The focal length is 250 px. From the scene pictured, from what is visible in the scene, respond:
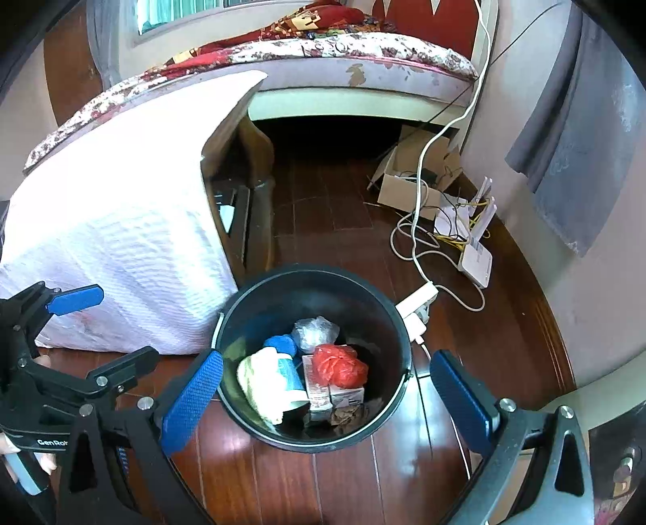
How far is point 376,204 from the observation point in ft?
2.637

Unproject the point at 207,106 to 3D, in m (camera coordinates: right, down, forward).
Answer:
(-0.156, -0.227, 0.242)

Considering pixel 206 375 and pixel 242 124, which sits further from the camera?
pixel 242 124

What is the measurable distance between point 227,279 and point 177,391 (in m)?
0.229

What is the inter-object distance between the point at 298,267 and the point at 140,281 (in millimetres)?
218

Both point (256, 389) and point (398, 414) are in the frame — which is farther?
point (398, 414)

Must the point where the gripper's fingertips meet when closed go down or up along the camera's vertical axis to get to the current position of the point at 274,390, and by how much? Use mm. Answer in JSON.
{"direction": "down", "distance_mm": 106}

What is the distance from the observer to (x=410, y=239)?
2.344 feet

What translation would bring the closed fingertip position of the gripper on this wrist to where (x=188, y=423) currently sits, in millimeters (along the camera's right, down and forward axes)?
(-56, 21, -53)

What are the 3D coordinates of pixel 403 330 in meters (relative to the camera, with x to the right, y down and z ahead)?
(0.096, 0.064, 0.292)

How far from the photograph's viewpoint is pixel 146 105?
37.0 cm

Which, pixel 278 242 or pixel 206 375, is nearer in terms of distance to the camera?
pixel 206 375

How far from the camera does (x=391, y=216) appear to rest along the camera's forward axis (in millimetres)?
771

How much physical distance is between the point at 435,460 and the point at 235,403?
0.437m

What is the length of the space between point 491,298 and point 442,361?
0.661m

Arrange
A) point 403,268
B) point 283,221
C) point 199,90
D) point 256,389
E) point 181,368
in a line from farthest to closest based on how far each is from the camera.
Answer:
1. point 283,221
2. point 403,268
3. point 181,368
4. point 199,90
5. point 256,389

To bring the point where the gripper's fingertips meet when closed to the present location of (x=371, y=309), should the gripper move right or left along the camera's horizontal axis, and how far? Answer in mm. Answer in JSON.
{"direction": "right", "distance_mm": 62}

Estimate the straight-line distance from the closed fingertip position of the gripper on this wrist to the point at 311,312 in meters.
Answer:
0.303

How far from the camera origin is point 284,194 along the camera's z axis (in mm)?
818

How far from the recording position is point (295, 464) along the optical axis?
38.2 centimetres

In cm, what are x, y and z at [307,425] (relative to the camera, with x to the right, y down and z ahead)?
(-3.1, 25.3, 37.2)

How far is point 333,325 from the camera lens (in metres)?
0.432

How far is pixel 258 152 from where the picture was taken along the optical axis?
24.64 inches

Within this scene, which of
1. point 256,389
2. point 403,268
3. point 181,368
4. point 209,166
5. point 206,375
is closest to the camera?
point 206,375

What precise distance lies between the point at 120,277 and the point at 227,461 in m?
0.401

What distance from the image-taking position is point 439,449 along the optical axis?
39.4 centimetres

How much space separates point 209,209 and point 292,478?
1.579 ft
